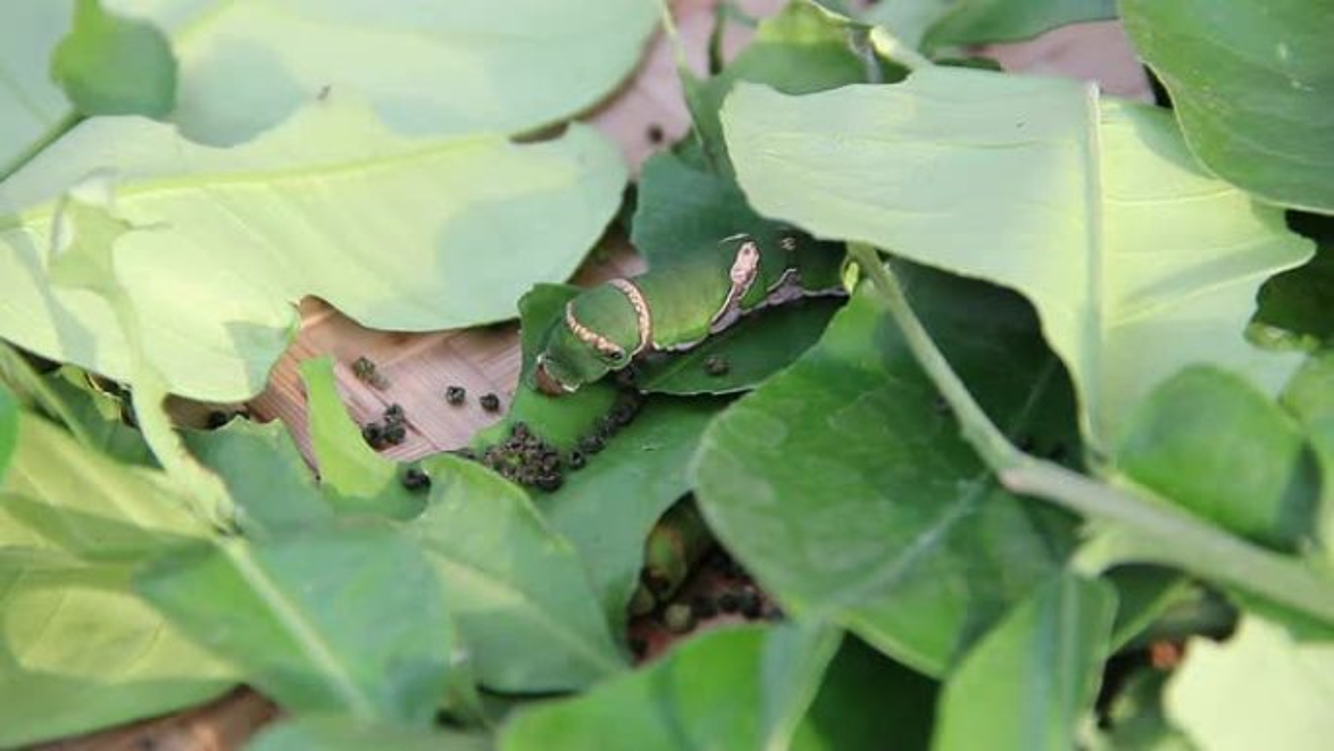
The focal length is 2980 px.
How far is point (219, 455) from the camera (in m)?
0.336
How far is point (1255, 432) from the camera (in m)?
0.296
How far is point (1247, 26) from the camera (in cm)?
35.0
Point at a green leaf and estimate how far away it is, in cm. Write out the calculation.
Position in the image: (1034, 215)
Opposite edges: (730, 98), (1292, 361)
Size in pixels = √((1292 - 730)² + (361 - 98)²) = 620 px
Actual size ≈ 7.0 cm
Depth = focal length × actual size / size in pixels = 2980 × 7.0 / 620 = 33.6 cm
